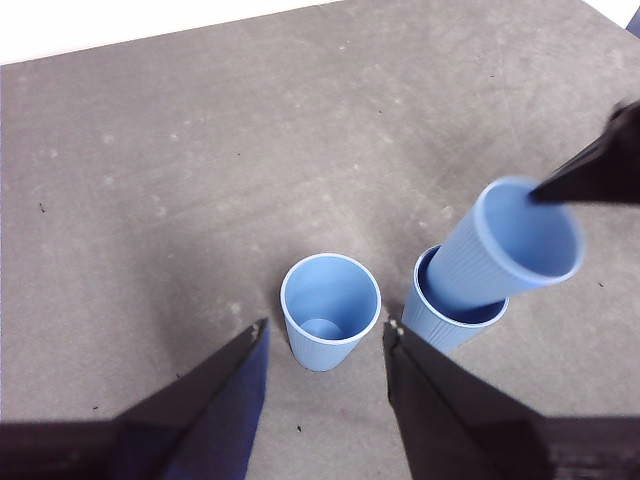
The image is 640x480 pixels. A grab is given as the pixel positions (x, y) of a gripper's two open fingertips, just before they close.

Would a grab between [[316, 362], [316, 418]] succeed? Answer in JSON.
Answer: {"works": false, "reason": "finger_hits_object"}

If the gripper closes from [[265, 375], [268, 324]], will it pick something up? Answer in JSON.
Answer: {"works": false, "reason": "finger_hits_object"}

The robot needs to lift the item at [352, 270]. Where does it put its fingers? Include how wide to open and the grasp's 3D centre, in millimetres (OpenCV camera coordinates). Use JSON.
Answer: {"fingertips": [[277, 297], [377, 323]], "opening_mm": 90, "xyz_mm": [0, 61, 396]}

